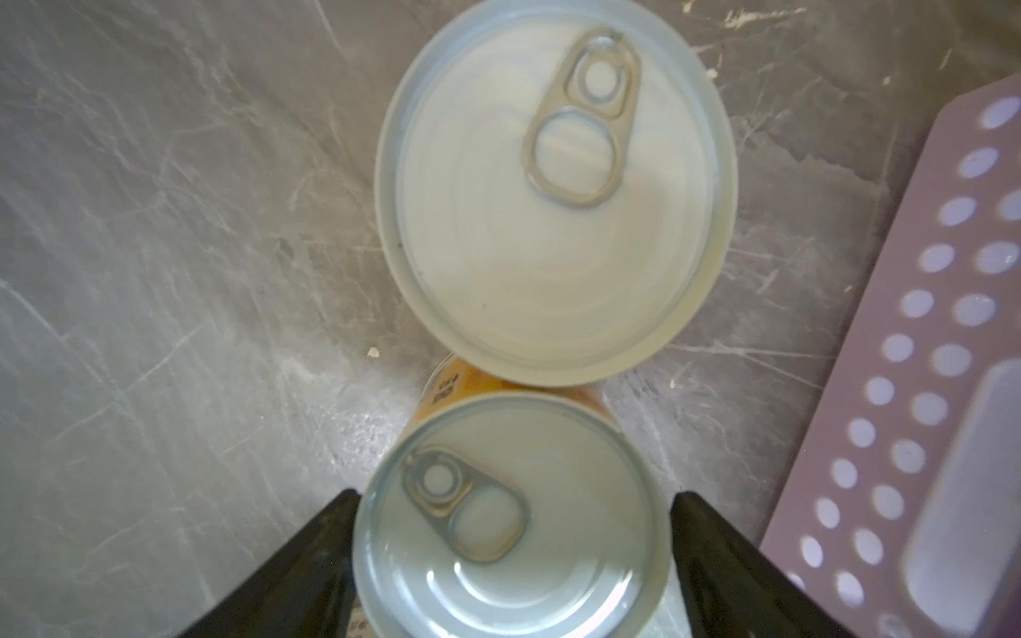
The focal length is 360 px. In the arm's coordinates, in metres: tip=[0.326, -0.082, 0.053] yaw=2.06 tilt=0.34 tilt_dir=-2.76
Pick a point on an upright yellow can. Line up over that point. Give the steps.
Upright yellow can: at (509, 553)
Where the gripper would land: (513, 510)
Error right in the image ≈ -0.001 m
Error up in the image ≈ -0.004 m
Image right, in the arm's axes = (cos(yaw), sin(yaw)) = (cos(2.06), sin(2.06)) = (-0.470, 0.883)
Image up, in the arm's axes = (-sin(yaw), cos(yaw)) = (-0.883, -0.470)
Move = error right × image right + error up × image up = -0.001 × (-0.470, 0.883) + (-0.004) × (-0.883, -0.470) = (0.004, 0.001) m
Target = tip + move = (0.326, -0.082) + (0.004, 0.001) = (0.330, -0.081) m
Distance to move = √(0.004² + 0.001²) = 0.004 m
Already lined up (within 0.02 m)? 0.004 < 0.02, so yes
